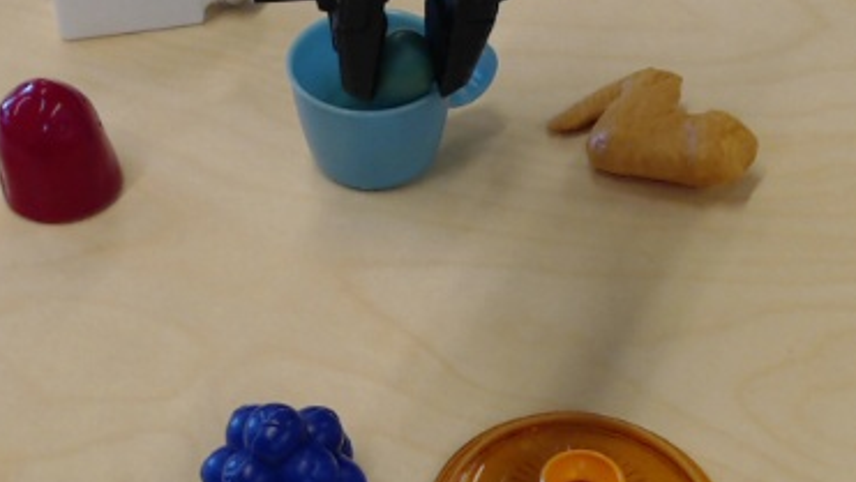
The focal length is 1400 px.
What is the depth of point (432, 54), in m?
0.47
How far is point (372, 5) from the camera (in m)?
0.43
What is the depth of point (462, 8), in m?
0.44
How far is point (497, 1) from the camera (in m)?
0.44
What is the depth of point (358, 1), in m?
0.43
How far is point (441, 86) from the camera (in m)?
0.47
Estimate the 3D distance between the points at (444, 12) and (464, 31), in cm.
1.5
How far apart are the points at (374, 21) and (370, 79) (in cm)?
2.5
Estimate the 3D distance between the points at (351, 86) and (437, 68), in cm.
3.3
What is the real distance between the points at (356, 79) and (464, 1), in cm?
4.4
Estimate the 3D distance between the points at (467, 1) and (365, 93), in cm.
4.7
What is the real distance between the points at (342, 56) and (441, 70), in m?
0.04
